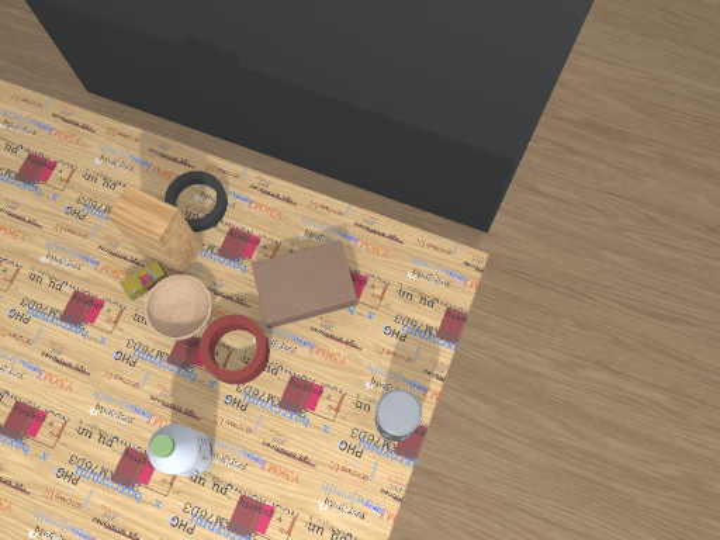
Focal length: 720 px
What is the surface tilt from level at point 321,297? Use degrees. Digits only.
0
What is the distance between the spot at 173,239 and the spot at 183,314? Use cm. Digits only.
15
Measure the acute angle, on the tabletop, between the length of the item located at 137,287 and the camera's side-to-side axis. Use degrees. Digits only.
34
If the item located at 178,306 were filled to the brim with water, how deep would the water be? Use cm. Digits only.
3
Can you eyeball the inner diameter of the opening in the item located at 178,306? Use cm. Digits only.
10
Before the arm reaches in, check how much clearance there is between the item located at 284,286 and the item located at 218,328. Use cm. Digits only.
1
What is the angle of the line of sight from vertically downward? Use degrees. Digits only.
18
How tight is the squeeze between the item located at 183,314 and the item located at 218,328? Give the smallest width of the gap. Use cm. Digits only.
1
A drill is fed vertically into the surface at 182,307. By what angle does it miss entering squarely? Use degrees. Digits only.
1
